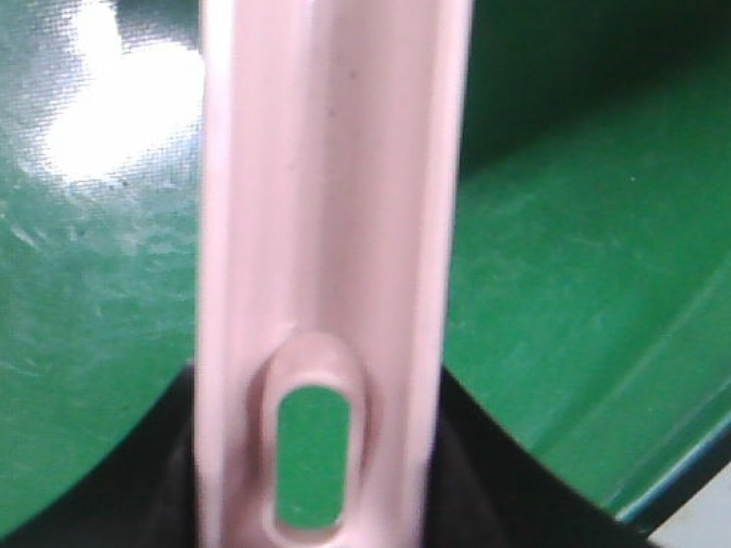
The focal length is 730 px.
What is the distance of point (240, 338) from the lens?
10.2 centimetres

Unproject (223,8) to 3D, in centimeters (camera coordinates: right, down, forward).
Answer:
(-1.7, -3.3, 8.7)

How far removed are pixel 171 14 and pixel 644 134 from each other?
0.366 feet

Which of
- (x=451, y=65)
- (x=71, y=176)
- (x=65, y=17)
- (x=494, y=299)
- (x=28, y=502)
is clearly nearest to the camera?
(x=451, y=65)

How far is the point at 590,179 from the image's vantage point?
0.596 ft

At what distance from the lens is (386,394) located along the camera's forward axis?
0.105m

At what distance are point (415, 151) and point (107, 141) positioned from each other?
0.098m

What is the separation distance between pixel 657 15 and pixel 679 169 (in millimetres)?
38

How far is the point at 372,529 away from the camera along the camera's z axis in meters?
0.074

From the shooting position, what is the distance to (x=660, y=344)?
210 mm

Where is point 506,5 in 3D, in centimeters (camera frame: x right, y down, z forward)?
(3.0, -5.8, 15.9)

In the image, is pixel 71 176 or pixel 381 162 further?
pixel 71 176

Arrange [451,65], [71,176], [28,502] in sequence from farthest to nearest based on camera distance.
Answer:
[28,502], [71,176], [451,65]

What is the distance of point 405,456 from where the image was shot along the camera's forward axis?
0.336 ft

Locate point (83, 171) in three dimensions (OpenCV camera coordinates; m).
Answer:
(-0.068, -0.025, 0.172)

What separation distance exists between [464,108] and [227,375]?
0.100 meters

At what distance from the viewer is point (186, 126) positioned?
0.553 ft

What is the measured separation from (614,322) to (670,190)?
0.040 m

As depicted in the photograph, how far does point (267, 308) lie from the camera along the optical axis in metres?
0.109

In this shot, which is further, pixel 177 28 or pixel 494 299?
pixel 494 299

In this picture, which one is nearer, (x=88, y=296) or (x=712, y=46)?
(x=712, y=46)

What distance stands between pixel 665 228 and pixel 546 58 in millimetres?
56

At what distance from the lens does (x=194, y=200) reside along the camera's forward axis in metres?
0.180
